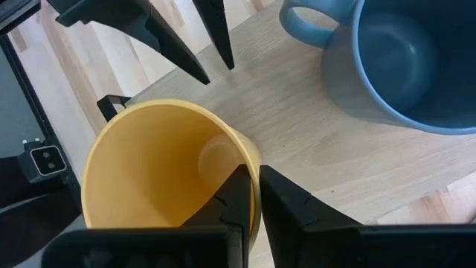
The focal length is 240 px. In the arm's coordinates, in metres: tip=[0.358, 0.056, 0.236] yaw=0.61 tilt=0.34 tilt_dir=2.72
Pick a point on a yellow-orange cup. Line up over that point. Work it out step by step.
Yellow-orange cup: pixel (161, 175)
Going straight down, the gripper lands at: (270, 147)
Error right in the picture ~ -0.064 m
Error up in the picture ~ -0.011 m
Picture right, in the arm's axes = (cos(yaw), sin(yaw)) = (cos(0.61), sin(0.61)) = (0.820, 0.573)
Picture up, in the arm's axes = (-sin(yaw), cos(yaw)) = (-0.573, 0.820)
Move = error right * picture right + error up * picture up = -0.064 * (0.820, 0.573) + (-0.011) * (-0.573, 0.820) = (-0.046, -0.046) m
New position = tip + move = (0.358, 0.056) + (-0.046, -0.046) = (0.312, 0.010) m
Length of the move = sqrt((-0.046)**2 + (-0.046)**2) = 0.065 m
Lined up before moving (within 0.02 m)? 0.065 >= 0.02, so no
